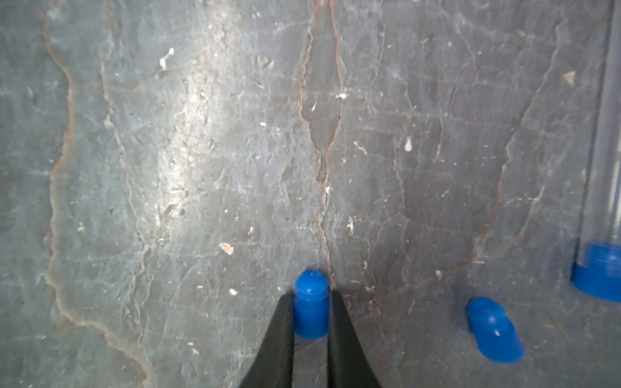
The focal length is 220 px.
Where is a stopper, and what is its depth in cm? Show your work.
Location: (311, 307)
Endpoints: (293, 304), (329, 304)
Span in pixels = 329 - 293 = 36 px
Actual span ~ 1.5 cm
Distance = focal length * actual span / span in pixels = 220 * 1.5 / 36 = 9.2 cm
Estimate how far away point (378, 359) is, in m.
0.106
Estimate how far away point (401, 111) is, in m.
0.093
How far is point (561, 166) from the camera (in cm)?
9.9
